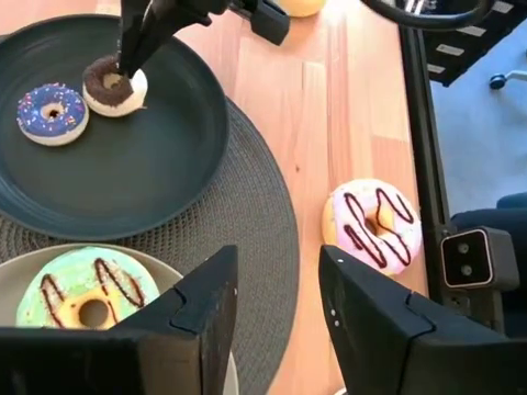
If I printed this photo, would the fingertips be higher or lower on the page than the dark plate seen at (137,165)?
lower

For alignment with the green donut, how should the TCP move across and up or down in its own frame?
left by 10.1 cm, down by 6.8 cm

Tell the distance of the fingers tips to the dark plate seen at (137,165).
20.2 cm

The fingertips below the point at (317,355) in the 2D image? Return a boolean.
false

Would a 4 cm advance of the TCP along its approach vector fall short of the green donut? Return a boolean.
true

